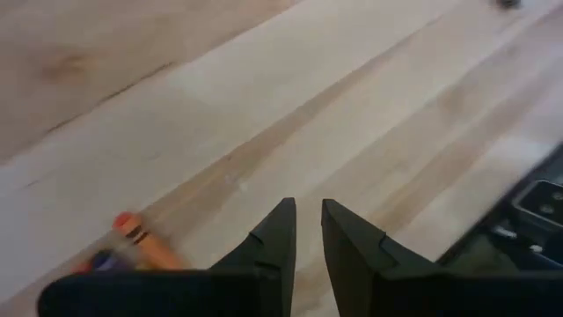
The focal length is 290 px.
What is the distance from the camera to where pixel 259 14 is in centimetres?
12.7

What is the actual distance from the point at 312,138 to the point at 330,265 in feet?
0.26

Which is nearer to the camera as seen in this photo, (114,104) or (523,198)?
(114,104)

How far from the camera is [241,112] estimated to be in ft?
0.45

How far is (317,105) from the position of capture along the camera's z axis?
6.03 inches

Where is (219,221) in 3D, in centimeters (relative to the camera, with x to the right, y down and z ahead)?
(-3.3, 3.1, 14.6)

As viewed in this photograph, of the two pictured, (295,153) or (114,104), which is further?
(295,153)

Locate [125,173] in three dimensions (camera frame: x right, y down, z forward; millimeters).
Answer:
(-67, 5, 120)

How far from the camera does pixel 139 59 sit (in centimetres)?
11.1

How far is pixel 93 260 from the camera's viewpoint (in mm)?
123

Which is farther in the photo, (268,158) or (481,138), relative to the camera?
(481,138)

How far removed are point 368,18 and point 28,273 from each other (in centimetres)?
19.7

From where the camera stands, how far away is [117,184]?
12.0cm

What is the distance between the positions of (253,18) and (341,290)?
11.4cm

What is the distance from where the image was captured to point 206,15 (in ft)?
0.39

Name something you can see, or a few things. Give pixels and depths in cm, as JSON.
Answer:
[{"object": "orange crayon", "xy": [141, 239], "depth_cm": 13.0}]

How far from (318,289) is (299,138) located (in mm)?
108

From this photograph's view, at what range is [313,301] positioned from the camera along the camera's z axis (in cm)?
19.5
